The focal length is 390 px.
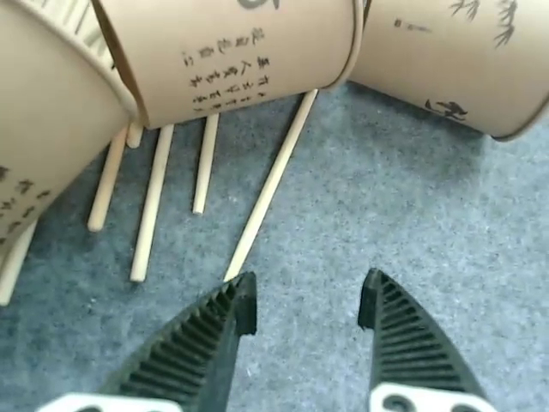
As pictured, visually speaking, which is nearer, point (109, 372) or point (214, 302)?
point (214, 302)

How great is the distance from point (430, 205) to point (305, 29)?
0.103 meters

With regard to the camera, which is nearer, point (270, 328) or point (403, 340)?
point (403, 340)

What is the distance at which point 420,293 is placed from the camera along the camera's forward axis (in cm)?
17.6

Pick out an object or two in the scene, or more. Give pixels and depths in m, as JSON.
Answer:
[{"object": "chopsticks", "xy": [270, 185], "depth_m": 0.177}]

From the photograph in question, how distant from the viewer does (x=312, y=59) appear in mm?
154

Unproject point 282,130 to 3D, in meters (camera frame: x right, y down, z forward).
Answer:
(-0.002, -0.038, 0.193)

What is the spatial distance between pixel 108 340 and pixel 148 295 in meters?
0.021

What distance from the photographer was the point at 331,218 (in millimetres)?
180

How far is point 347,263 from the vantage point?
17.4cm

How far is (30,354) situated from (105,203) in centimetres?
6.2

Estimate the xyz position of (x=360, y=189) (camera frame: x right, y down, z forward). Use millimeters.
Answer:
(36, -8, 187)

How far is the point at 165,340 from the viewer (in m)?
0.094

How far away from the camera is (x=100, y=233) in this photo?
16.1cm

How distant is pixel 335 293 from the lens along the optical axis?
16.9 centimetres

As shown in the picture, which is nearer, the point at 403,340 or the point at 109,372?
the point at 403,340

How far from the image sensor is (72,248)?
158mm

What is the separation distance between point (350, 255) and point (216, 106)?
0.284 feet
